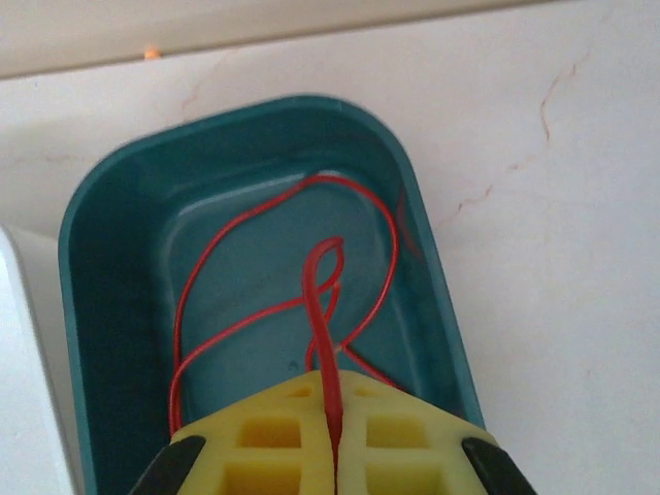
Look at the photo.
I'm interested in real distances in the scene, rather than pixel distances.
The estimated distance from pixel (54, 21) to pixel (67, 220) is 14 cm.
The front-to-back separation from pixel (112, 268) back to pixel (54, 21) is 3 cm.
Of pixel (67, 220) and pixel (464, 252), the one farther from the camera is pixel (464, 252).
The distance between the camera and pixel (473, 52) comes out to 24 cm.
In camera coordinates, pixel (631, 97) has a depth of 23 cm.
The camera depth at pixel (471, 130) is 24 cm.
